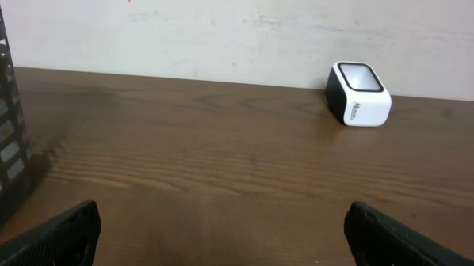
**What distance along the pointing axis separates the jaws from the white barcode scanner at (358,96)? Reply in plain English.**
The remaining forward travel before the fingers are even with the white barcode scanner at (358,96) is 36 cm.

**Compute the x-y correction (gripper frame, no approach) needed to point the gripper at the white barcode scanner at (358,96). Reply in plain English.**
The alignment correction needed for the white barcode scanner at (358,96) in the tool frame is 24 cm to the right and 9 cm down.

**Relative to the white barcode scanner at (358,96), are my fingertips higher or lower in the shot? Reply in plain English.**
In the shot, the fingertips appear lower than the white barcode scanner at (358,96).

